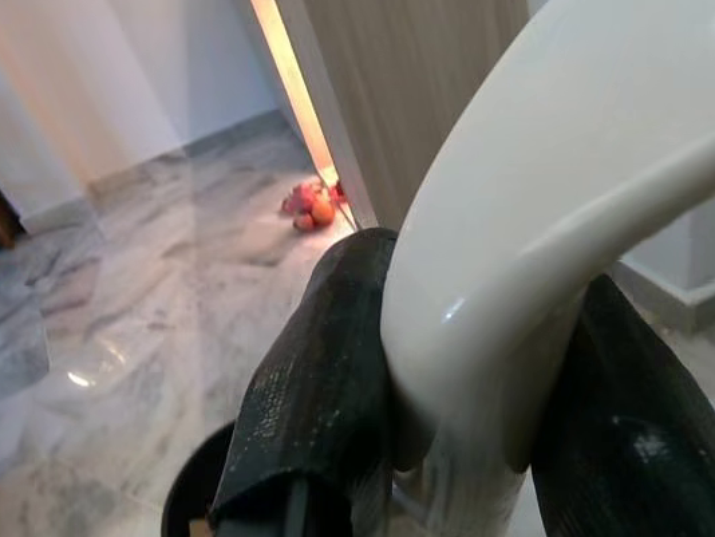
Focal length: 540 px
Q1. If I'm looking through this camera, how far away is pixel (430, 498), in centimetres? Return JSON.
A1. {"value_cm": 7.4}

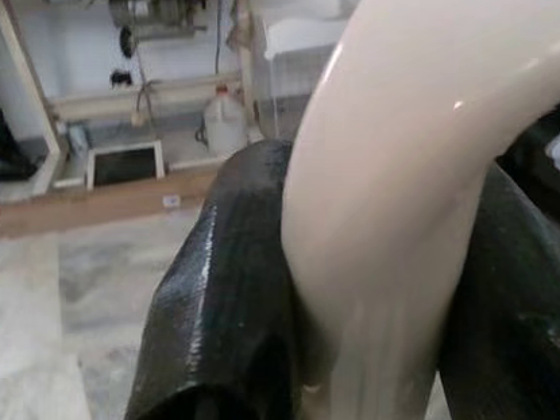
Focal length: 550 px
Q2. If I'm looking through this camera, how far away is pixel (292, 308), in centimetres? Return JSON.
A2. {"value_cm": 6.5}

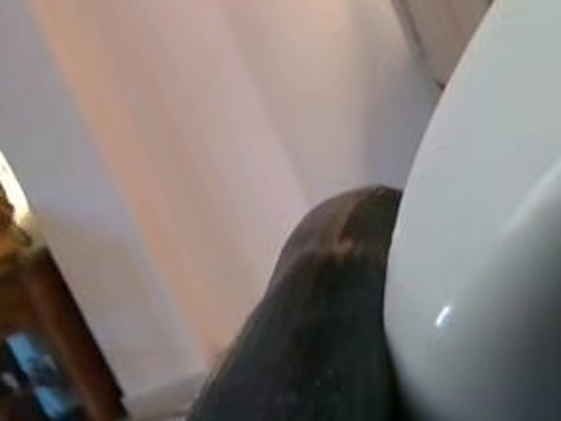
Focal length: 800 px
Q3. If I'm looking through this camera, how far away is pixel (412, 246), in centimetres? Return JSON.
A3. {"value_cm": 6.2}

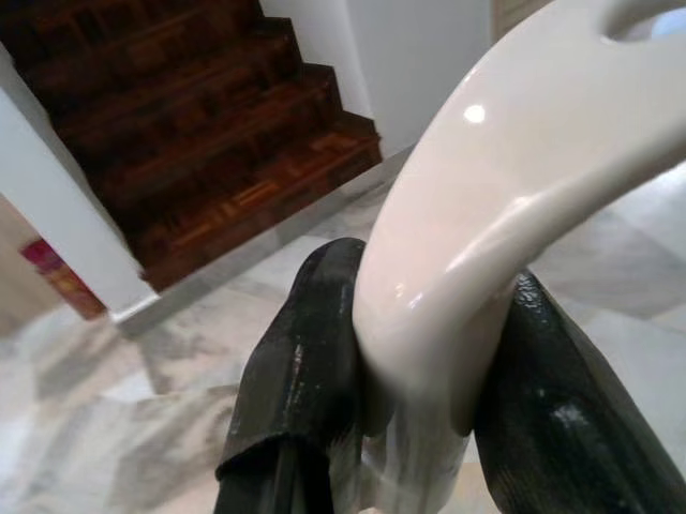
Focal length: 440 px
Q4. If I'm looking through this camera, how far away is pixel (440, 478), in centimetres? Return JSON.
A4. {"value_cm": 8.5}

